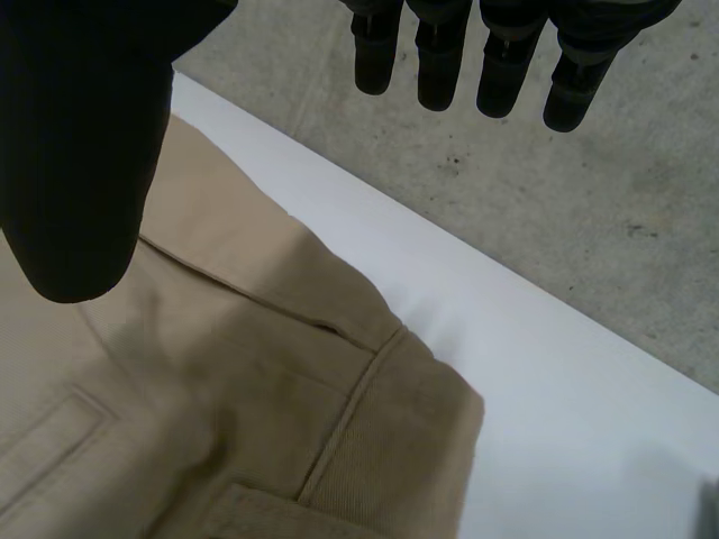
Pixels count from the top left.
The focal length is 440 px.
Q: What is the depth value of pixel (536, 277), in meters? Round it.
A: 0.52 m
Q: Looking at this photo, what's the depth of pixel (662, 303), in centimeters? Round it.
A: 47 cm
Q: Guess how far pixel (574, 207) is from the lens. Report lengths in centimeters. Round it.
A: 48 cm
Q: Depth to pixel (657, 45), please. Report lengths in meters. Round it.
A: 0.41 m
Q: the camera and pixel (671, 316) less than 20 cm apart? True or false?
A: false
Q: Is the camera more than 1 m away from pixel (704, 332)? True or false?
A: false
